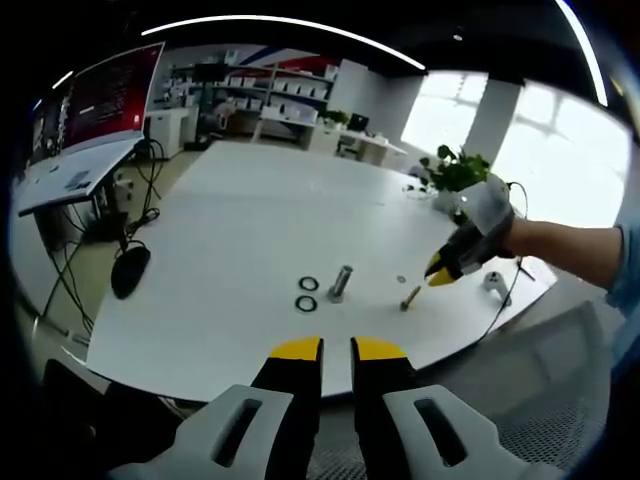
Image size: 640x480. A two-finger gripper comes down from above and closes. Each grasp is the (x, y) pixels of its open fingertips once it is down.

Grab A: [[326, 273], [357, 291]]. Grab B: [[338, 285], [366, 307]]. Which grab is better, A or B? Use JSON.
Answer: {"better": "A", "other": "finger_hits_object"}

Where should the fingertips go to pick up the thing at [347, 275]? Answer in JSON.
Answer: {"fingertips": [[332, 273], [352, 291]]}

